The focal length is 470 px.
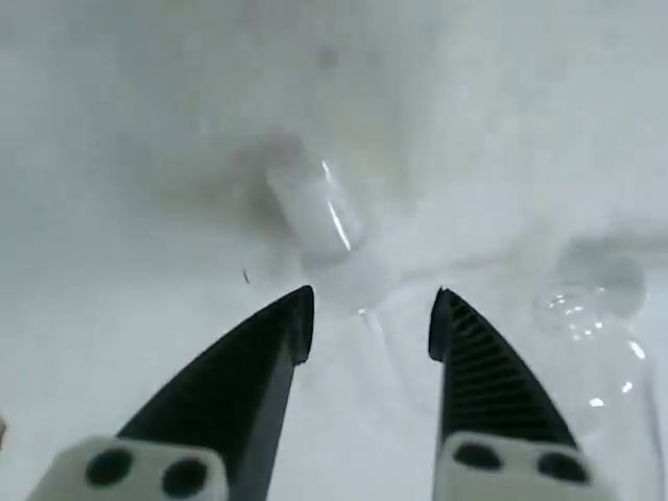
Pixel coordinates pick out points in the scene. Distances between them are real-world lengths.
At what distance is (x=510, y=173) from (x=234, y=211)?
0.09 meters

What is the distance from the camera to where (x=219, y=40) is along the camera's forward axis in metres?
0.12

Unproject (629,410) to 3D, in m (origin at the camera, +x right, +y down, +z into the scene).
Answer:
(0.131, 0.073, 0.217)

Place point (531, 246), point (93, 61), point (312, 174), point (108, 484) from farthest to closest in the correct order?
point (531, 246) → point (312, 174) → point (93, 61) → point (108, 484)

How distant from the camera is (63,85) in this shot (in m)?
0.12

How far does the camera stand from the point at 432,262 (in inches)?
6.52

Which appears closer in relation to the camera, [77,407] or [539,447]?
[539,447]

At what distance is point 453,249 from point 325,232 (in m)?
0.05

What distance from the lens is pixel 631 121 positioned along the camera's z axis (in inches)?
6.19

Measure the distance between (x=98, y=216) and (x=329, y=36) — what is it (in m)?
0.08

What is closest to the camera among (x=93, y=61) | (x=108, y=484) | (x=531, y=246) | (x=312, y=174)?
(x=108, y=484)

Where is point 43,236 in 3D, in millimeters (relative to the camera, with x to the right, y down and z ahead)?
(-81, -4, 127)

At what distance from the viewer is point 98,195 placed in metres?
0.13

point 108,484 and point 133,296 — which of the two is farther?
point 133,296

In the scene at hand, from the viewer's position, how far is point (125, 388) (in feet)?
0.50

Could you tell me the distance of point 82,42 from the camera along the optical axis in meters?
0.11

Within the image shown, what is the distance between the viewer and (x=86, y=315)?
14.0cm

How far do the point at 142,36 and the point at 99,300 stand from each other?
0.07m

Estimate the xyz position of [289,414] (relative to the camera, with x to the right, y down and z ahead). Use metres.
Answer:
(-0.020, 0.061, 0.175)

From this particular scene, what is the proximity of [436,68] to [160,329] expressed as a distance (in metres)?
0.12

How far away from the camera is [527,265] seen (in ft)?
0.57

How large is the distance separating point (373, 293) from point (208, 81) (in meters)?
0.09

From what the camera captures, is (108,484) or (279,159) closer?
(108,484)
